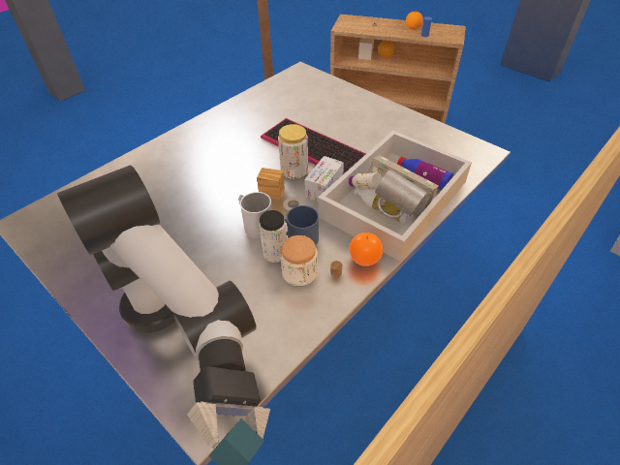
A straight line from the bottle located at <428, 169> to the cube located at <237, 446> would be 0.93 meters long.
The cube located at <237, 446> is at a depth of 0.64 meters.
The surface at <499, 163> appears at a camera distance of 1.41 meters.
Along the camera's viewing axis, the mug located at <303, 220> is 1.21 meters out.
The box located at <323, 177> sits 1.27 meters from the camera.
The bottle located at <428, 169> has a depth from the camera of 1.30 meters.
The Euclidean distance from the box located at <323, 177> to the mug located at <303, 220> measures 0.14 meters.
